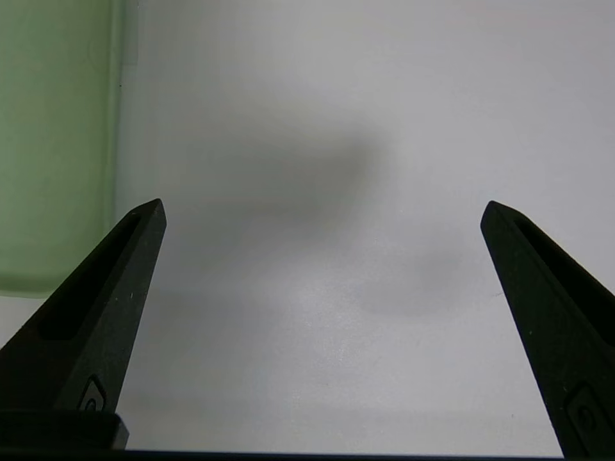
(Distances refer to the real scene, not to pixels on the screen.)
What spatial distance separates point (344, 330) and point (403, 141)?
10.0 centimetres

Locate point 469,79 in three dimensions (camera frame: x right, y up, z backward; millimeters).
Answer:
(81, 76, -214)

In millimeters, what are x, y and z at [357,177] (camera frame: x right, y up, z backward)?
(24, 26, -209)

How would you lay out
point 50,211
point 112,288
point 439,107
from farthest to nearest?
point 439,107 > point 50,211 > point 112,288

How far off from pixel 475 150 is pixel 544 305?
0.137 meters

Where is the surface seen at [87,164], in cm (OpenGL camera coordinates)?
(-10.4, 3.1, -19.2)

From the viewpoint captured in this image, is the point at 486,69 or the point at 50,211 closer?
the point at 50,211

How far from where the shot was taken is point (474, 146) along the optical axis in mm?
216

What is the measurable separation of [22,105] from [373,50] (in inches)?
6.65

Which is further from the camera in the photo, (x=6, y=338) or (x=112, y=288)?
(x=6, y=338)

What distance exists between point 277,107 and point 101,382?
155 mm

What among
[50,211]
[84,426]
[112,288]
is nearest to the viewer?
[84,426]

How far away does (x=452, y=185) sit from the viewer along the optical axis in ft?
0.707

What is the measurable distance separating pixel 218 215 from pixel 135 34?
9.4 cm

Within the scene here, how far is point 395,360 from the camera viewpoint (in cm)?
21.7

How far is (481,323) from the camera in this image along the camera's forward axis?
22.1 centimetres

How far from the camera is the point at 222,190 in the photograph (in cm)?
20.2

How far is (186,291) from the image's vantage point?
203 millimetres

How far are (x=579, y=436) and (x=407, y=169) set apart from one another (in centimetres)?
14.8

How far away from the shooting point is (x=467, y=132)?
0.705 feet

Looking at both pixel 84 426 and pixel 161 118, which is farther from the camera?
pixel 161 118

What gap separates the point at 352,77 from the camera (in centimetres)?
20.7

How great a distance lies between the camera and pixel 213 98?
7.84 inches
